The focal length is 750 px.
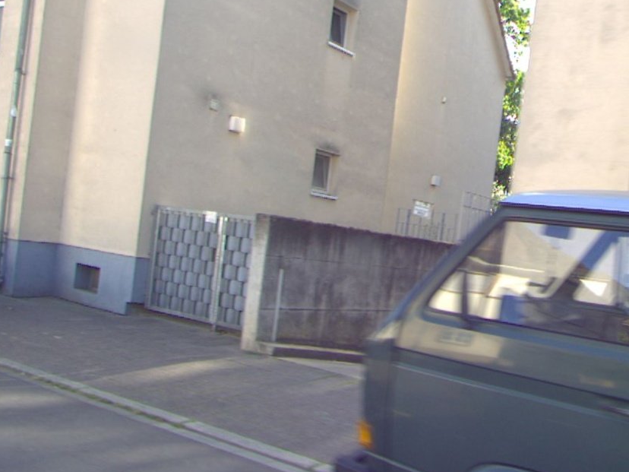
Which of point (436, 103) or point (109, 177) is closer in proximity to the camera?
point (109, 177)

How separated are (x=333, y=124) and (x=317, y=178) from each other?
1.04 meters

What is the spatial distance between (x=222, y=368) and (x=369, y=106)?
27.0 ft

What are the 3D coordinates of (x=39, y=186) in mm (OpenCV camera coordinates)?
(-4168, -714, 12656)

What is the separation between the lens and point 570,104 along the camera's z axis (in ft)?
21.6

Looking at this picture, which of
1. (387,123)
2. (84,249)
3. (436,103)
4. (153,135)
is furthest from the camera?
(436,103)

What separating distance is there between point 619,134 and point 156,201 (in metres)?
7.42

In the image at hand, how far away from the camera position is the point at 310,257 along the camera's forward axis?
979 cm

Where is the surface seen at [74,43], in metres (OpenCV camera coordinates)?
(-3.67, -2.90, 12.83)

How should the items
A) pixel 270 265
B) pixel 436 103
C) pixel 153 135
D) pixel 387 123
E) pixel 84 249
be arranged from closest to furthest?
pixel 270 265 < pixel 153 135 < pixel 84 249 < pixel 387 123 < pixel 436 103

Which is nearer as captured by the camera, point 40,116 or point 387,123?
point 40,116

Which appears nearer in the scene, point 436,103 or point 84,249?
point 84,249

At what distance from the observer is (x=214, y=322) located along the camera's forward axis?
1071 centimetres

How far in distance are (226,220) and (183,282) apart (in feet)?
3.97

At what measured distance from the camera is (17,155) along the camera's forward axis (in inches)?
497

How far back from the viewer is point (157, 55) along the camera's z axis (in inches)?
458

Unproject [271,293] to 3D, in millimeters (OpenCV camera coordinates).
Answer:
(-481, 681, 9328)

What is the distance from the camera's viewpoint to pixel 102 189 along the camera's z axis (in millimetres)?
12209

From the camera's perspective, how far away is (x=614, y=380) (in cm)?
257

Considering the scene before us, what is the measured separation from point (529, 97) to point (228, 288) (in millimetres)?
5247

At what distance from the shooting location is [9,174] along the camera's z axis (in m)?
12.7

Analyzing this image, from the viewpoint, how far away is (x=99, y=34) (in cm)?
1260

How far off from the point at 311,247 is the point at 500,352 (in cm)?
689
